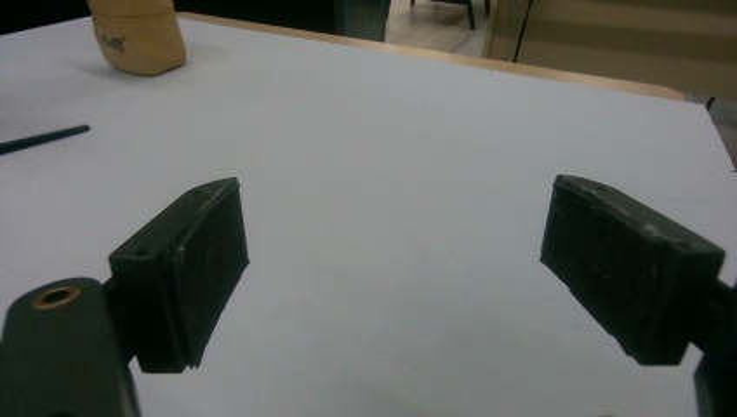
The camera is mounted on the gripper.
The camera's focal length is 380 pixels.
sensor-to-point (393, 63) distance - 430 millimeters.
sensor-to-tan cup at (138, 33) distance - 367 millimeters.
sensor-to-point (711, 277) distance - 67 millimeters.
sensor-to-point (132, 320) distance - 68 millimeters.
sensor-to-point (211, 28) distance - 540 millimeters.
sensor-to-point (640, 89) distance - 423 millimeters.
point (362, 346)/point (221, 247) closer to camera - Point (221, 247).
